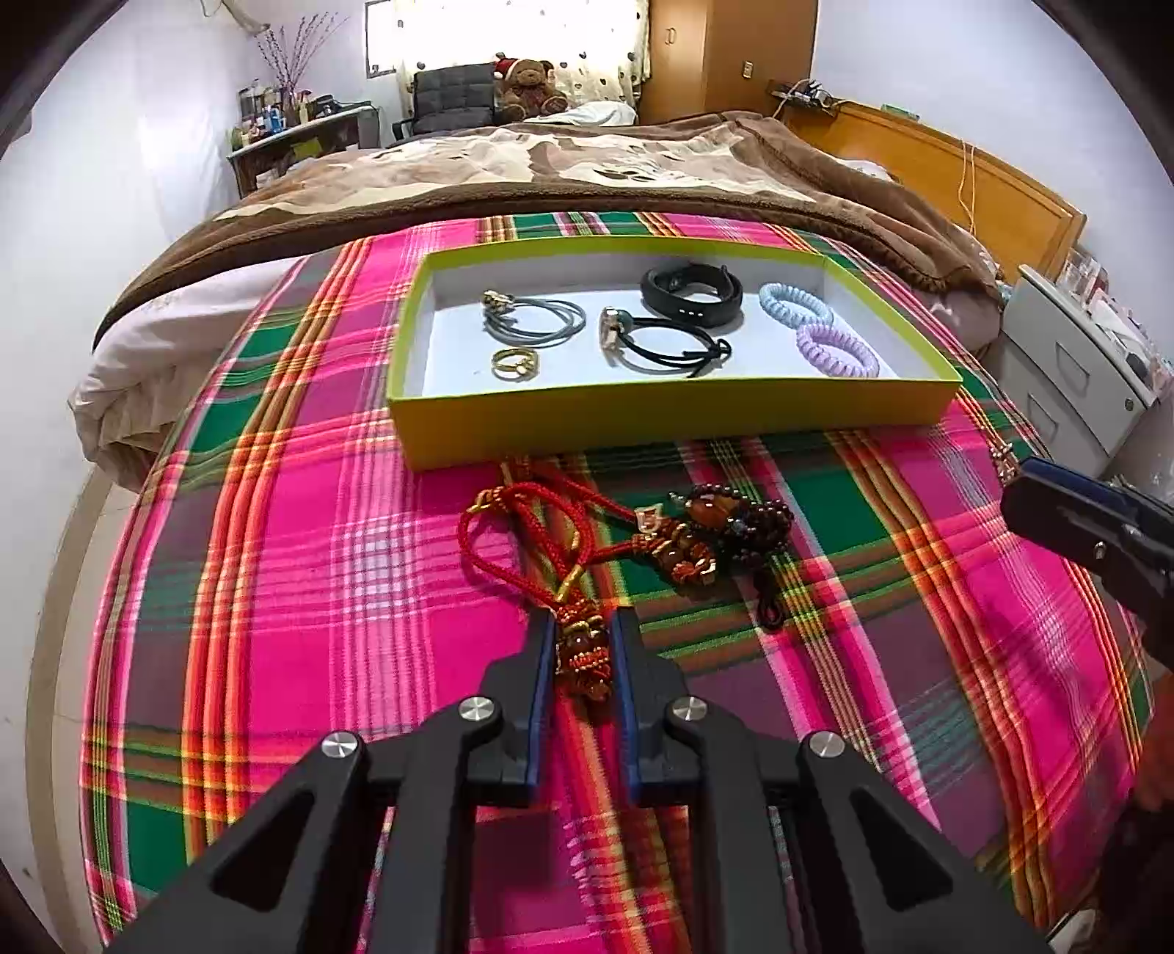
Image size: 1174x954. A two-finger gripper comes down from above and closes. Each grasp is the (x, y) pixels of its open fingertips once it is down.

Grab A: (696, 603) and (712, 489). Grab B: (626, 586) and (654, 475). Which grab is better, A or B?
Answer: A

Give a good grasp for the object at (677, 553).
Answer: [[679, 616], [740, 485]]

